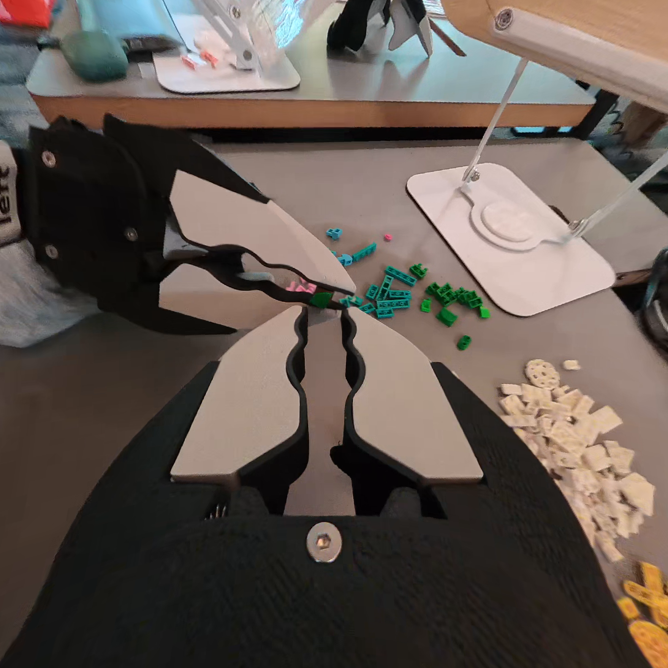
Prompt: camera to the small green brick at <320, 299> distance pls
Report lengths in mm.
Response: About 146 mm

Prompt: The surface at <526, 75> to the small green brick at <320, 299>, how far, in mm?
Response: About 611 mm

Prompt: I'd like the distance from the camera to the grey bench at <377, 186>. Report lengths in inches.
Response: About 15.1 in

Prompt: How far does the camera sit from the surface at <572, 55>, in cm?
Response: About 22.1 cm

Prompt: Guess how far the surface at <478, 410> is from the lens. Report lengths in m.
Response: About 0.080 m

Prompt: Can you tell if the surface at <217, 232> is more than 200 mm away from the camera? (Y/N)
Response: N

